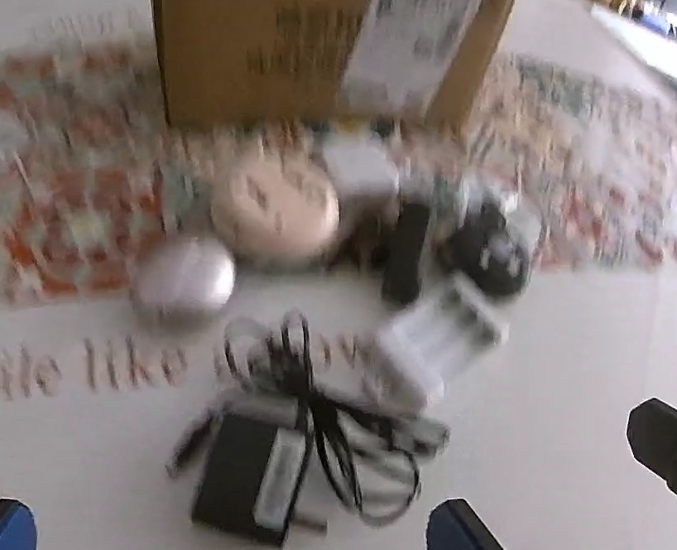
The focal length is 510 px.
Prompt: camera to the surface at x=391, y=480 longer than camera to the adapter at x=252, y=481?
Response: Yes

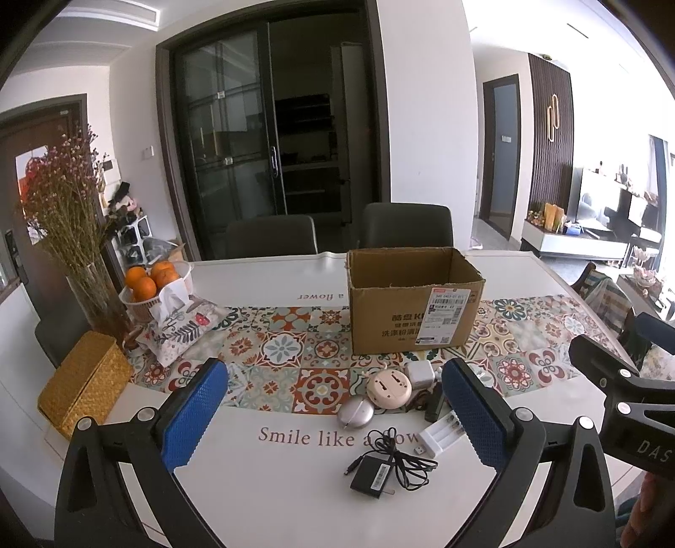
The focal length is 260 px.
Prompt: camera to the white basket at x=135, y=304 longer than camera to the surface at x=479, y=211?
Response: No

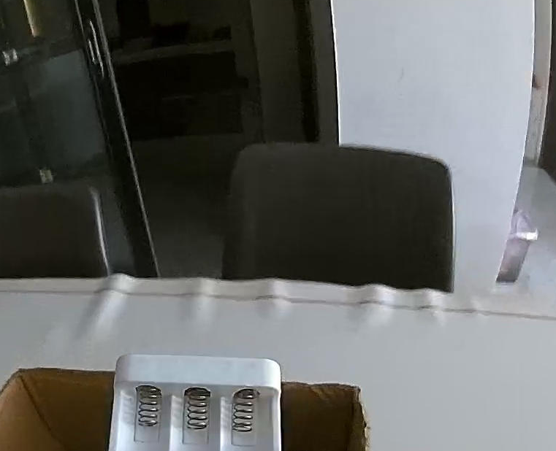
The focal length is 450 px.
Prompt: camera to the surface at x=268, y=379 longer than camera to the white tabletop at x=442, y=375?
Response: No

